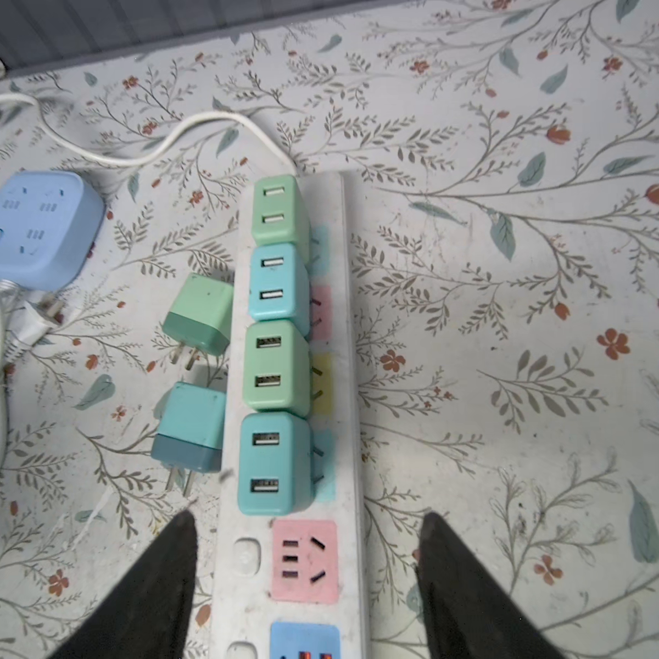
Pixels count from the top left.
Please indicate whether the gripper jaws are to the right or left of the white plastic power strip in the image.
Right
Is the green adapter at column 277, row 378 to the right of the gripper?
Nope
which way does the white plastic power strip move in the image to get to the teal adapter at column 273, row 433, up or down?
Up
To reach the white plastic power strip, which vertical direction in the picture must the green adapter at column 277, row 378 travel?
Down
